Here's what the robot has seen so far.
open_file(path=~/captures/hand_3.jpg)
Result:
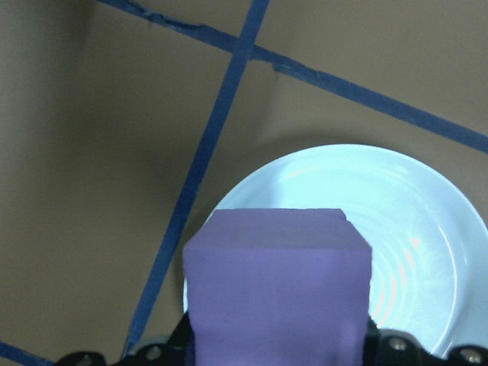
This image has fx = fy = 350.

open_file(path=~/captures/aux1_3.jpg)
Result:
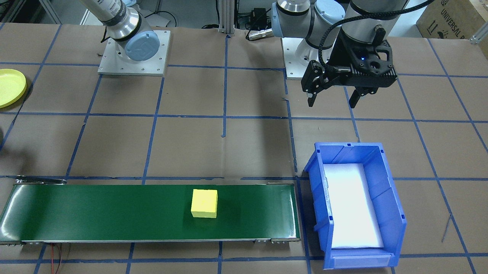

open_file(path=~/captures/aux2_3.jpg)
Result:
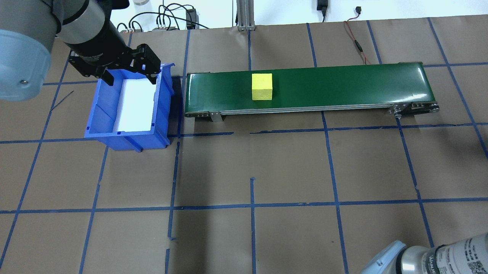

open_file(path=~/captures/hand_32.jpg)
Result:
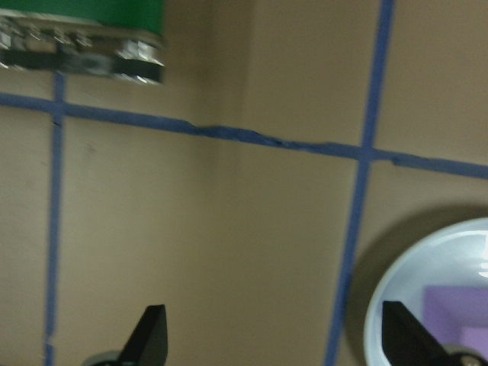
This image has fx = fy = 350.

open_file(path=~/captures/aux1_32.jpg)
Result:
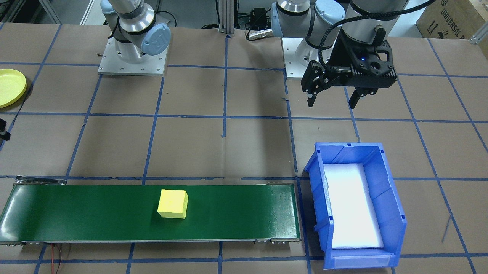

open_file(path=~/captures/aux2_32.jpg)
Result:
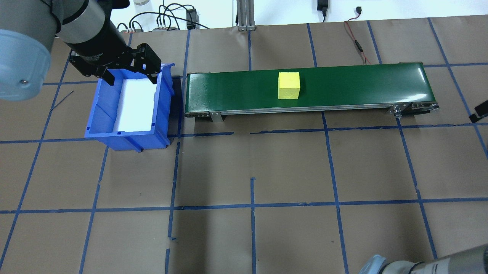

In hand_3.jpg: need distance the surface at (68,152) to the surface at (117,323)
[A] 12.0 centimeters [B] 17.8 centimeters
A
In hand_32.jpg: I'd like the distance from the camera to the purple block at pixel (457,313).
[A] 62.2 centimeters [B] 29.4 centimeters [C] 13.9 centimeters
B
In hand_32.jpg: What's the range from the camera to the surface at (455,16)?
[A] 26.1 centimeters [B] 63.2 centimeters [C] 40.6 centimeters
A
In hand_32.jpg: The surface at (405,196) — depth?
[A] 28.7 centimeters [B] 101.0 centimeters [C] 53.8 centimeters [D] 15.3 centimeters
A
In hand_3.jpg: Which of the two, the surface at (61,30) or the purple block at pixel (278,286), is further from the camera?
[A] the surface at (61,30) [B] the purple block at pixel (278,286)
A
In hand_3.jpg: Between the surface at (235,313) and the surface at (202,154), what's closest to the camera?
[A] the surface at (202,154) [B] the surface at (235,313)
B
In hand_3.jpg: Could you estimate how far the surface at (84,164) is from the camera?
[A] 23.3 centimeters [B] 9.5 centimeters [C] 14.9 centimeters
A
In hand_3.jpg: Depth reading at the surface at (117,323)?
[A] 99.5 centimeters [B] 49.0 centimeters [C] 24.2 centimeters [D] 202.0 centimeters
C
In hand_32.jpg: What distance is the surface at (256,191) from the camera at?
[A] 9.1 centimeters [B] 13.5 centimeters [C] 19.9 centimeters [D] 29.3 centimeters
D
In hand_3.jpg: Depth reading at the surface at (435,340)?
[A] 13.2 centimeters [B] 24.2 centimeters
B
